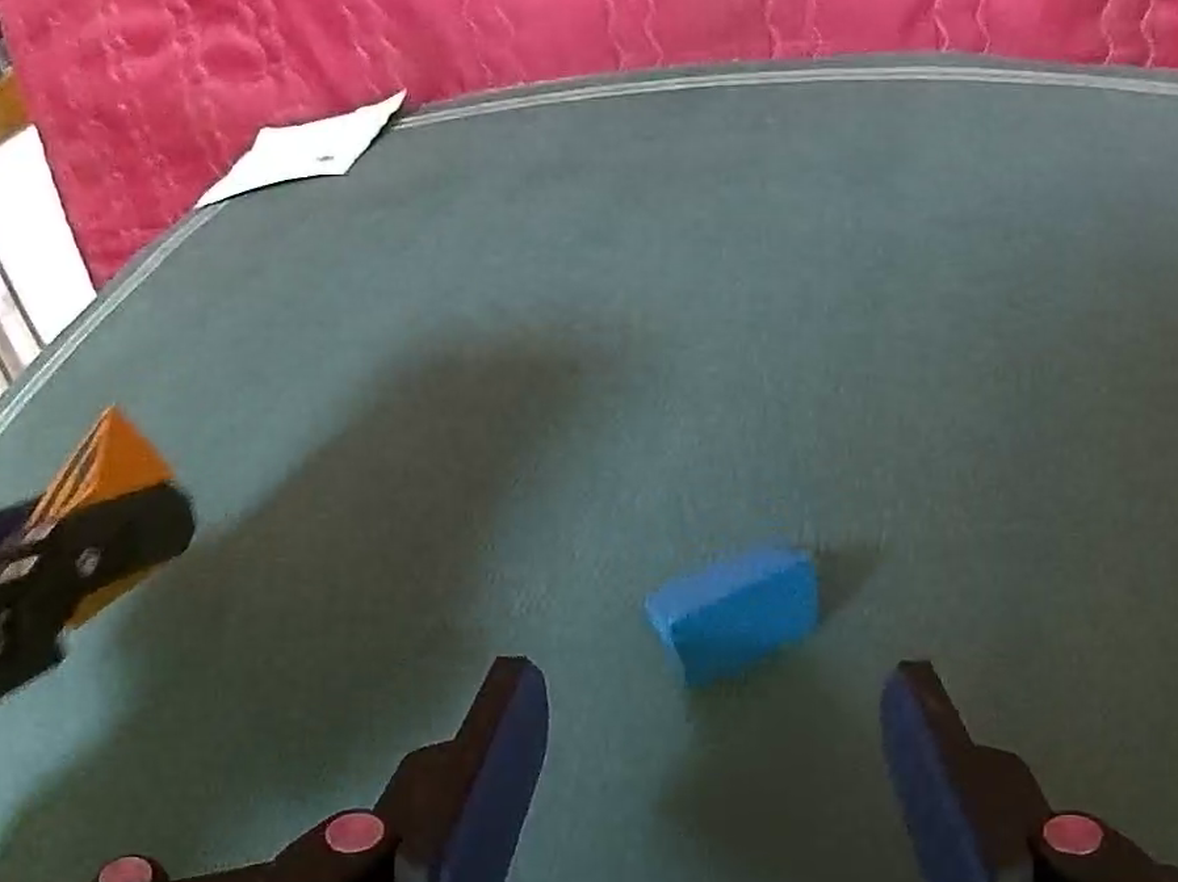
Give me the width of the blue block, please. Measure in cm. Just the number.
3.2
